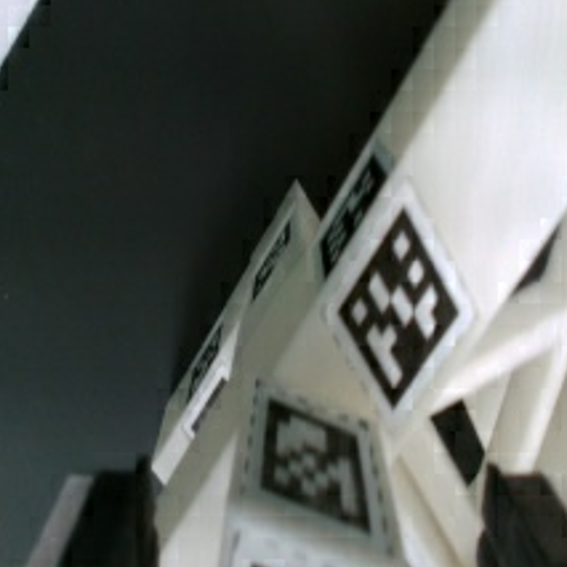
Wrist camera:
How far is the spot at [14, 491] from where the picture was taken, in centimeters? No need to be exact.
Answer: 23 cm
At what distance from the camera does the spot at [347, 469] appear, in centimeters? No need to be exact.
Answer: 8 cm
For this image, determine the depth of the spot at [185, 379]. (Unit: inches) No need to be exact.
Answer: 8 in
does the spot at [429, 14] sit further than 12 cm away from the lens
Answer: Yes
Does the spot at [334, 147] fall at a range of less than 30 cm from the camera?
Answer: Yes
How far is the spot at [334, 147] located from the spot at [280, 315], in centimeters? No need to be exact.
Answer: 9 cm
